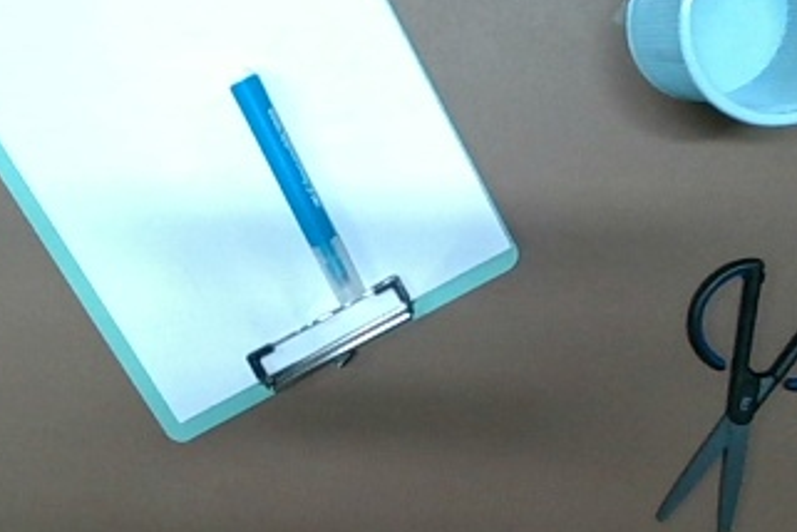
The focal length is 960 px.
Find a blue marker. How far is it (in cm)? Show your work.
Pixel: (252, 95)
Edge pixels: (244, 81), (354, 301)
Apparent size = √((354 - 244)² + (301 - 81)²) = 246 px
Physical size ≈ 12.8 cm
Distance = focal length × physical size / apparent size = 960 × 12.8 / 246 = 50.0 cm
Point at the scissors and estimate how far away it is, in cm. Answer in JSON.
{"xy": [748, 386], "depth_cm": 53.4}
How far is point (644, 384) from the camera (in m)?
0.537
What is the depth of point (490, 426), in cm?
54.5
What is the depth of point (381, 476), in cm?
55.5
